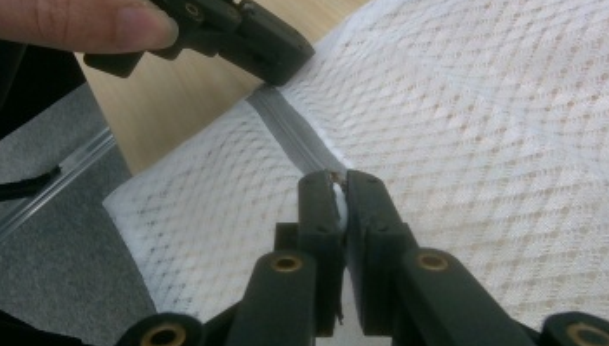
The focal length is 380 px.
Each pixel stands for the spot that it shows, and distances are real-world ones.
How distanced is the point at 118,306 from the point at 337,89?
2.964 ft

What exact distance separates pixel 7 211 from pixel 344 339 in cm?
129.7

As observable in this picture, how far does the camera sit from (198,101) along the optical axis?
210 millimetres

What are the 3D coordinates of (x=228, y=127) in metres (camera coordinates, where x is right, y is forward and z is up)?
(-0.037, 0.183, 0.022)

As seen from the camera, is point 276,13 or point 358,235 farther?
point 276,13

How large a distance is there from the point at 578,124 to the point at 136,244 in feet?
0.61

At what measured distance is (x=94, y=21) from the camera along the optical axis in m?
0.11

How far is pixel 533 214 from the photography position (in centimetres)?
12.9

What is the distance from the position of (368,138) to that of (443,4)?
76 mm

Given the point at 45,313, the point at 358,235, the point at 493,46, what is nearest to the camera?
the point at 358,235

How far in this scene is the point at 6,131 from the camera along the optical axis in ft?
3.52

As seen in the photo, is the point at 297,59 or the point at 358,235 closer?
the point at 358,235

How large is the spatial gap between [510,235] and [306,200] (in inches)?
3.29

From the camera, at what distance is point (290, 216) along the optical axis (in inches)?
6.08

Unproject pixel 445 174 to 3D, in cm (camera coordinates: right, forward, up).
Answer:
(5.4, 14.5, -0.1)

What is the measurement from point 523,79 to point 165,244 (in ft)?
0.54

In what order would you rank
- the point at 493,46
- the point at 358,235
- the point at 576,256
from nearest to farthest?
the point at 358,235
the point at 576,256
the point at 493,46

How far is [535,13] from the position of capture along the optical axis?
158 mm

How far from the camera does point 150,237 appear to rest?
6.67 inches

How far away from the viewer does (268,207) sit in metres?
0.16

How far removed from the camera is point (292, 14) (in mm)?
214

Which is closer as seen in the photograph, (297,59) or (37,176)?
(297,59)

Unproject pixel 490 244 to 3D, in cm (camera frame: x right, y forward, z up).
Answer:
(6.4, 13.0, -2.5)
